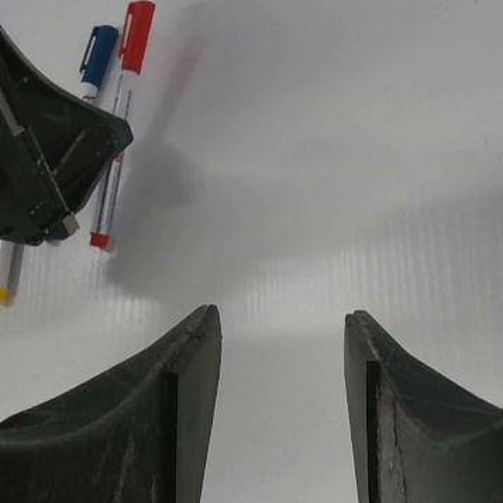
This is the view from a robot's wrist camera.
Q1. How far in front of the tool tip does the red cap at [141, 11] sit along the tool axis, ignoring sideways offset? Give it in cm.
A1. 22.8cm

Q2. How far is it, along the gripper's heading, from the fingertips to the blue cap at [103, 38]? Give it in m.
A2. 0.238m

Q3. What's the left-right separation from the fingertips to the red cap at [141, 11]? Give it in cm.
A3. left by 9.1cm

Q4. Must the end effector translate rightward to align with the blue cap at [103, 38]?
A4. no

